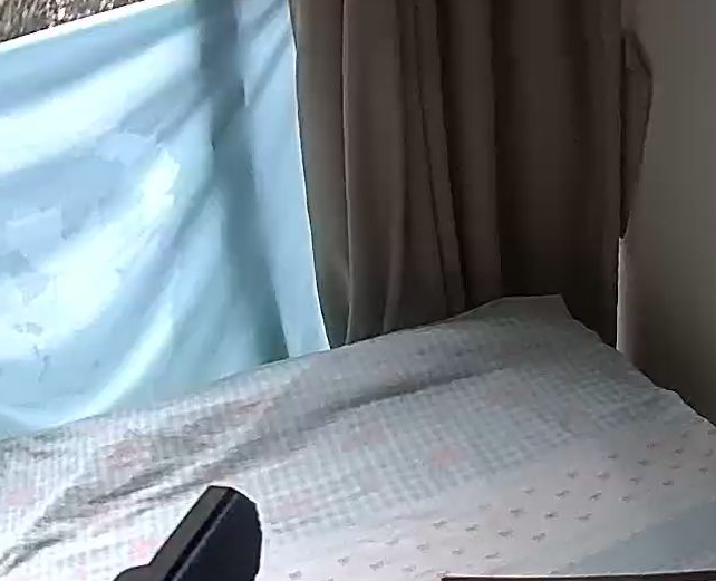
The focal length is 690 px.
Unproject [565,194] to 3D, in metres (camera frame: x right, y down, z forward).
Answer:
(0.369, -0.174, 1.184)

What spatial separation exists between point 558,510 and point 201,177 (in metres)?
0.811

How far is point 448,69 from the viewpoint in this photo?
106.7 cm

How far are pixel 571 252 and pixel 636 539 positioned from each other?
65.1 centimetres

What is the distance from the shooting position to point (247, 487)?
0.875 meters

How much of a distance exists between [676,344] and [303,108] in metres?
0.740

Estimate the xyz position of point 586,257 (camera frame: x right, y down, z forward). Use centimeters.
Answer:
(42.0, -6.3, 122.0)

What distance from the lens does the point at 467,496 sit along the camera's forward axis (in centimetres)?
80.4

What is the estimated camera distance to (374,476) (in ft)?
2.837

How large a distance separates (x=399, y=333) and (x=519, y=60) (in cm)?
50.2

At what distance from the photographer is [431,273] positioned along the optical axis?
115.3cm

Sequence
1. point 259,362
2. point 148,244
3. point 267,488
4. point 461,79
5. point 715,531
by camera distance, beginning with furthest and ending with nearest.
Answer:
point 259,362 > point 148,244 > point 461,79 > point 267,488 > point 715,531

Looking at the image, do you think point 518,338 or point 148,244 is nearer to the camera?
point 518,338

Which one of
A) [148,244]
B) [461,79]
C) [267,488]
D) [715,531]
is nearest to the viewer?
[715,531]

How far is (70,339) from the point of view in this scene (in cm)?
120.7

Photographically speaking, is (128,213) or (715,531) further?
(128,213)

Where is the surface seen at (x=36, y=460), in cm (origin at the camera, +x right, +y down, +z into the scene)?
(-50.5, 24.6, 94.6)

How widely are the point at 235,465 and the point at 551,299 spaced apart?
608mm

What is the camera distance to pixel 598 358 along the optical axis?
1018 millimetres

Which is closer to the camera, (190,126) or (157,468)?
(157,468)

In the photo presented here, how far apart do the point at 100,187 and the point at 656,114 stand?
0.955m

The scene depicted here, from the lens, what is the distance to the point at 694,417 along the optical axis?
85.0cm

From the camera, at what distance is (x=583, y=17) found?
41.80 inches
